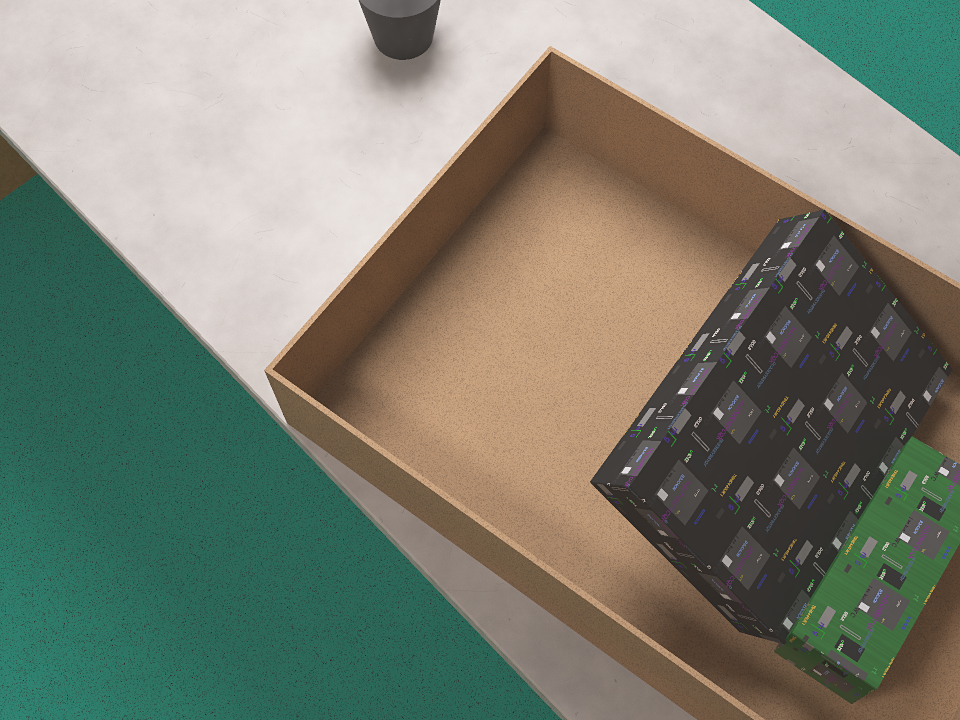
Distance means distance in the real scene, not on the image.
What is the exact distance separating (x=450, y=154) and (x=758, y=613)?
532 millimetres

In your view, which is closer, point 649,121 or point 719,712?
point 719,712

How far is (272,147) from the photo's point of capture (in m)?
1.120

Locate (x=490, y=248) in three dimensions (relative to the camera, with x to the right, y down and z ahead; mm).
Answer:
(10, -107, 1071)

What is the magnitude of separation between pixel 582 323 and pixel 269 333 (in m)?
0.290

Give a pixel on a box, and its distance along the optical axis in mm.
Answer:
(880, 576), 872 mm

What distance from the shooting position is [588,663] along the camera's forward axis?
91.9 cm

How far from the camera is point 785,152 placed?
3.677ft

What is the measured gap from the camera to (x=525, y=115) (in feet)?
3.479

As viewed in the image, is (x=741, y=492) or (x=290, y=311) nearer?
(x=741, y=492)

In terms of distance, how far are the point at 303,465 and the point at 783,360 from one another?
0.959 metres

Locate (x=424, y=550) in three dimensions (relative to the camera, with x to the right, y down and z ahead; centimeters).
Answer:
(-4.7, 16.3, 95.6)

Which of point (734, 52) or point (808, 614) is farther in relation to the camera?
point (734, 52)

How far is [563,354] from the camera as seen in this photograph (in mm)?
1027

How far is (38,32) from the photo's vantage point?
117.5 centimetres

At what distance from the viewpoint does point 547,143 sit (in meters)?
1.120

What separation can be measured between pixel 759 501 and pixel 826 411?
9.9cm

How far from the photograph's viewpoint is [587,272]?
3.483 ft
